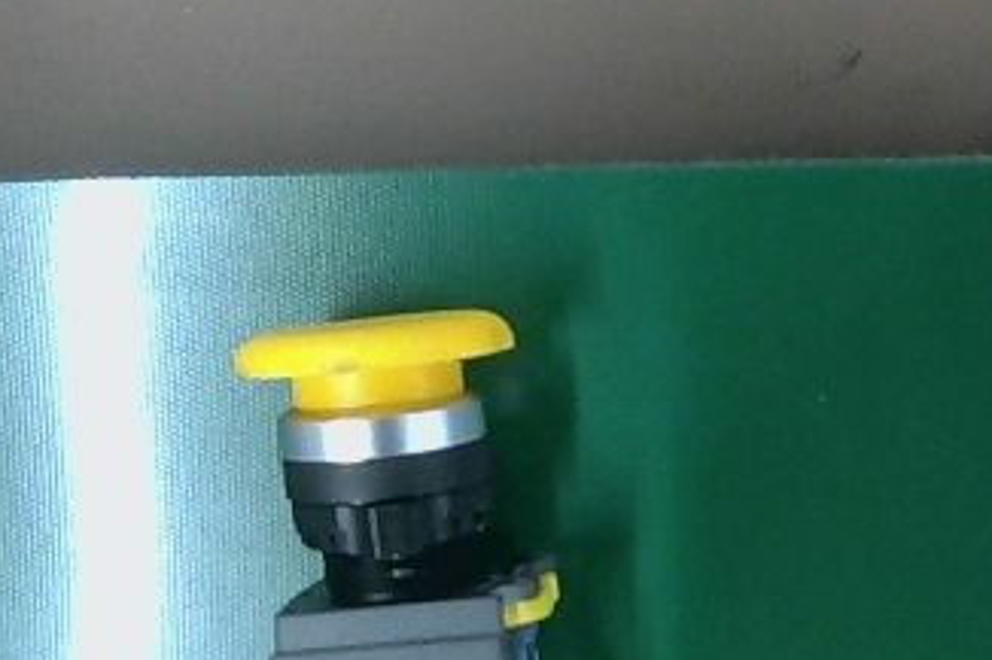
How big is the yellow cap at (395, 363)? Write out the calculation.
Actual size ≈ 3.4 cm
Edge pixels: (252, 378), (491, 354)
Size in pixels = √((491 − 252)² + (378 − 354)²) = 240 px
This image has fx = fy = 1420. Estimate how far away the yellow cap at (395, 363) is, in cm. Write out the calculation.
Depth = focal length × actual size ÷ size in pixels = 1420 × 3.4 ÷ 240 = 20.1 cm
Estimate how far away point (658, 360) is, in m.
0.216
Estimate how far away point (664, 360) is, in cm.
21.6
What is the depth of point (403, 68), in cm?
28.9
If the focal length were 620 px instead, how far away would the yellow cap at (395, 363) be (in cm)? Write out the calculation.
Depth = focal length × actual size ÷ size in pixels = 620 × 3.4 ÷ 240 = 8.8 cm
